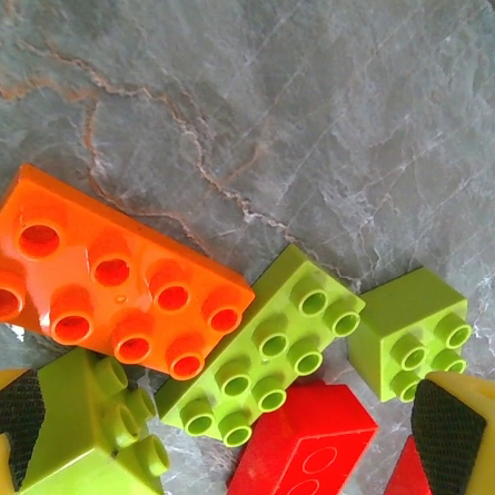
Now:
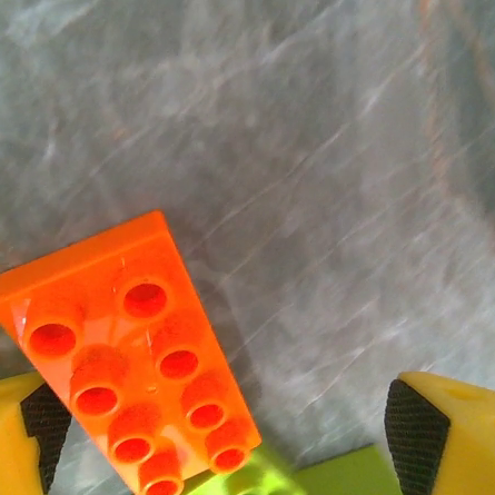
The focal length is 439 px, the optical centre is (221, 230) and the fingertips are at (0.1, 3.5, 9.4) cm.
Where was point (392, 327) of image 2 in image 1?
[430, 140]
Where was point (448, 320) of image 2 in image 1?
[480, 131]
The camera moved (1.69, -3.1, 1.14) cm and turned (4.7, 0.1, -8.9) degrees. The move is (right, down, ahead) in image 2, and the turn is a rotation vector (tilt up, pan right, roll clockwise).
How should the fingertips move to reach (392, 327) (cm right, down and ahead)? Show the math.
Match in image 1: (430, 140)
Lens distortion: small
Without the rotation = (430, 140) rotated by (-4.7, -0.1, 8.9) degrees = (435, 210)
Shift in y = 210 − 327 = -117 px
Pixels from centre = 210 − 230 = -20 px
Depth = (focal length × move down − pixels from centre × move ahead) / shift = (439 × (-3.1) − (-20) × 1.14) / (-117) = (-1360.9 − (-22.8)) / (-117) = -1338.1 / (-117) = 11.4 cm
Right of the camera = (x − centre x) × depth / focal length = (392 − 221) × 11.4 / 439 = 4.4 cm
Down from the camera = (y − centre y) × depth / focal length = (327 − 230) × 11.4 / 439 = 2.5 cm
Offset = (right, down, depth) − fingertips = (4.4, 2.5, 11.4) − (0.1, 3.5, 9.4) = (4.3, -1.0, 2.0) cm
Between the fingers? no
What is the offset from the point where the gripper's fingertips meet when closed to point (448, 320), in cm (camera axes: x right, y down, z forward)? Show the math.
Match in image 1: (480, 131)
Lens distortion: small
Without the rotation = (480, 131) rotated by (-4.7, -0.1, 8.9) degrees = (485, 209)
Shift in y = 209 − 320 = -111 px
Pixels from centre = 209 − 230 = -21 px
Depth = (focal length × move down − pixels from centre × move ahead) / shift = (439 × (-3.1) − (-21) × 1.14) / (-111) = (-1360.9 − (-23.94)) / (-111) = -1336.96 / (-111) = 12.0 cm
Right of the camera = (x − centre x) × depth / focal length = (448 − 221) × 12.0 / 439 = 6.2 cm
Down from the camera = (y − centre y) × depth / focal length = (320 − 230) × 12.0 / 439 = 2.5 cm
Offset = (right, down, depth) − fingertips = (6.2, 2.5, 12.0) − (0.1, 3.5, 9.4) = (6.1, -1.0, 2.6) cm
Between the fingers? no
